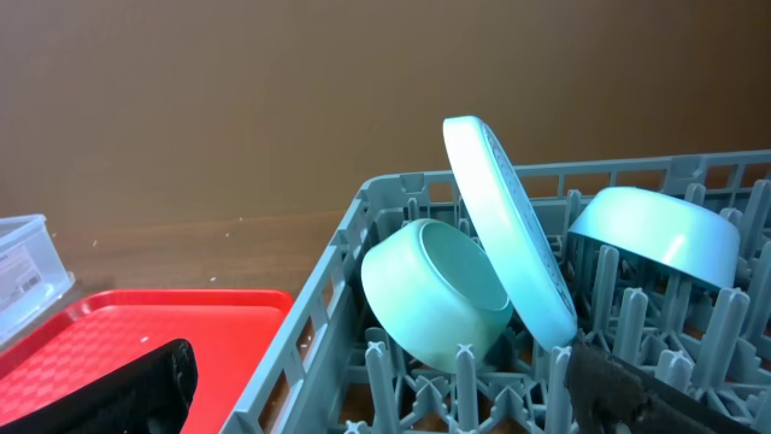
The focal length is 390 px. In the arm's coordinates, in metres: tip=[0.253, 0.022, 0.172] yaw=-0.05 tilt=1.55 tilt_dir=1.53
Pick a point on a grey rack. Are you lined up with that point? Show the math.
Grey rack: at (641, 306)
Spot straight below the gripper: below the picture
Gap right in the picture ≈ 0.147 m
Gap up in the picture ≈ 0.123 m
Picture right, in the arm's axes = (cos(yaw), sin(yaw)) = (cos(-0.05), sin(-0.05)) = (0.999, -0.050)
Picture up, in the arm's axes = (-sin(yaw), cos(yaw)) = (0.050, 0.999)
Move = gap right · picture right + gap up · picture up = 0.147 · (0.999, -0.050) + 0.123 · (0.050, 0.999) = (0.153, 0.116) m
New position = tip + move = (0.253, 0.022) + (0.153, 0.116) = (0.406, 0.138) m
Distance to move = √(0.153² + 0.116²) = 0.192 m
Lined up (within 0.02 m)? 0.192 ≥ 0.02, so no
